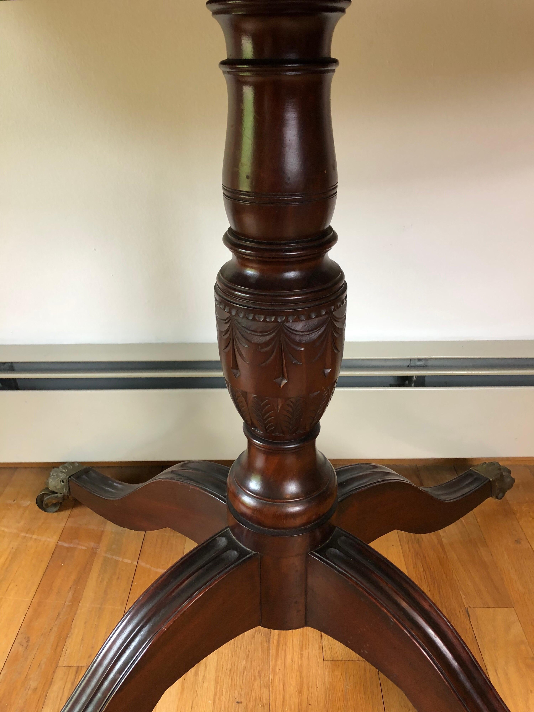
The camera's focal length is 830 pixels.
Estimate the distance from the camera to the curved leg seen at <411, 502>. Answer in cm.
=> 86.8
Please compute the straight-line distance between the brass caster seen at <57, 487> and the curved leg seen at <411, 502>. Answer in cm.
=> 39.8
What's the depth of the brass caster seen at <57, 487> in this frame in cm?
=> 94.9
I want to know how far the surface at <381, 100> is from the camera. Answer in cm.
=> 84.5
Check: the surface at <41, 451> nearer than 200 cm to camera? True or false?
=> true
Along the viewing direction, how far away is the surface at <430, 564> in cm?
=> 90.3
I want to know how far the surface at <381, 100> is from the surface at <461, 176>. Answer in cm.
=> 12.0
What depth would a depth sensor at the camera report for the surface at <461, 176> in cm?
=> 88.1
